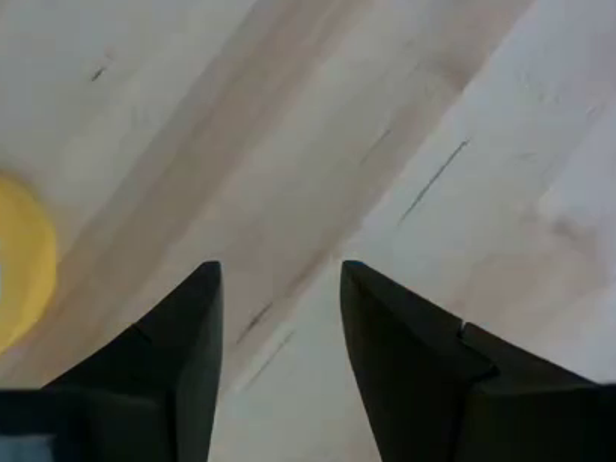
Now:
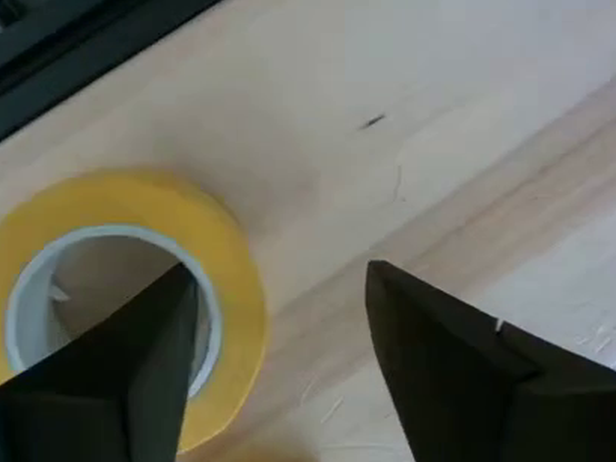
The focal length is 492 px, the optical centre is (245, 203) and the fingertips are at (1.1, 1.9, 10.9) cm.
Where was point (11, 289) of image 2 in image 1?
out of view
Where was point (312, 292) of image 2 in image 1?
[93, 223]
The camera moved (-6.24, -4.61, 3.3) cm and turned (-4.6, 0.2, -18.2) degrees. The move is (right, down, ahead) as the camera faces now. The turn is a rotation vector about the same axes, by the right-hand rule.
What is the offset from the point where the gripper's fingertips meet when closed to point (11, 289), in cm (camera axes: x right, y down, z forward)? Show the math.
In image 1: out of view, so can't triangulate
Depth by eye ≈ 9.2 cm
Right of the camera = (x − centre x) × depth / focal length = (11 − 245) × 9.2 / 492 = -4.4 cm
Down from the camera = (y − centre y) × depth / focal length = (289 − 203) × 9.2 / 492 = 1.6 cm
Offset = (right, down, depth) − fingertips = (-4.4, 1.6, 9.2) − (1.1, 1.9, 10.9) = (-5.5, -0.3, -1.7) cm
Between the fingers? no
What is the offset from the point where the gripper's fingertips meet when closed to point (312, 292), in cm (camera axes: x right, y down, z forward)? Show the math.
In image 1: (93, 223)
Lens distortion: small
Without the rotation = (93, 223) rotated by (4.6, -0.2, 18.2) degrees = (98, 135)
Shift in x = 98 − 312 = -214 px
Pixels from centre = 98 − 245 = -147 px
Depth = (focal length × move right − pixels from centre × move ahead) / shift = (492 × (-6.24) − (-147) × 3.3) / (-214) = (-3070.08 − (-485.1)) / (-214) = -2584.98 / (-214) = 12.1 cm
Right of the camera = (x − centre x) × depth / focal length = (312 − 245) × 12.1 / 492 = 1.6 cm
Down from the camera = (y − centre y) × depth / focal length = (292 − 203) × 12.1 / 492 = 2.2 cm
Offset = (right, down, depth) − fingertips = (1.6, 2.2, 12.1) − (1.1, 1.9, 10.9) = (0.5, 0.3, 1.2) cm
Between the fingers? maybe
